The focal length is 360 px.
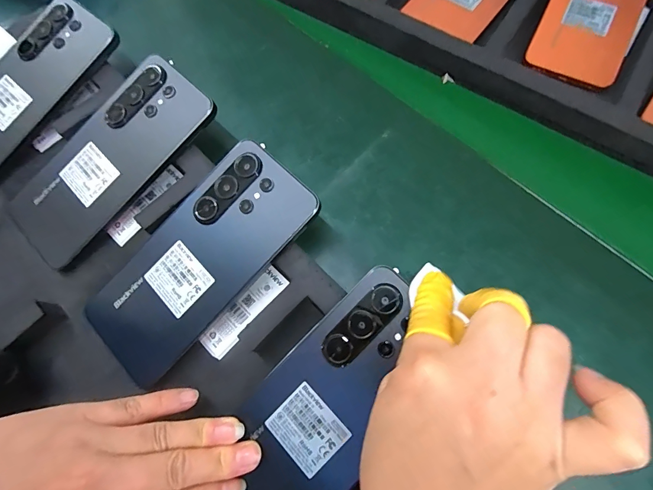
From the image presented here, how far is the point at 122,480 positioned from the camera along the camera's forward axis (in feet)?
0.58

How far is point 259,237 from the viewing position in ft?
0.78

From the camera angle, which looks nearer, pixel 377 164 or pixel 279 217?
pixel 279 217

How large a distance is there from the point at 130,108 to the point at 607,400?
12.98 inches

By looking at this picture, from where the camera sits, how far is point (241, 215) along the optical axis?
0.24m

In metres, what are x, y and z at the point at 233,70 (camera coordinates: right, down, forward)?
(-0.085, -0.158, 0.326)

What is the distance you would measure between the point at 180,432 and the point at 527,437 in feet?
0.58

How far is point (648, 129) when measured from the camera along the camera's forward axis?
0.28 m

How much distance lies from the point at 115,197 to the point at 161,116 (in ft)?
0.23

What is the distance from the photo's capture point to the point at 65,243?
0.26m

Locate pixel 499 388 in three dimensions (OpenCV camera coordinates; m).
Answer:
(0.064, 0.053, 0.133)

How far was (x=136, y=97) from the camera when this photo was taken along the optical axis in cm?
27.1

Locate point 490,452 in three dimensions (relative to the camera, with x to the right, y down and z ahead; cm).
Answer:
(6.0, 7.6, 13.1)

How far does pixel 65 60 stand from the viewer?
0.30 meters

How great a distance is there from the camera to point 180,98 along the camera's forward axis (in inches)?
10.62

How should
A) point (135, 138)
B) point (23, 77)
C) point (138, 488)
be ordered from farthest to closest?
1. point (23, 77)
2. point (135, 138)
3. point (138, 488)

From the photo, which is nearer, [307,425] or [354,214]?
[307,425]

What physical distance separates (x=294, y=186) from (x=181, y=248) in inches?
3.44

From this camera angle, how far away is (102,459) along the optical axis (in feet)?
0.58

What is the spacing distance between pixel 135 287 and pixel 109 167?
95 mm

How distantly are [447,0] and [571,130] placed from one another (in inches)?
6.93

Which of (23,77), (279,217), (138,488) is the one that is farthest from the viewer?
(23,77)

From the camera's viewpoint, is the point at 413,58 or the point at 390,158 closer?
the point at 390,158
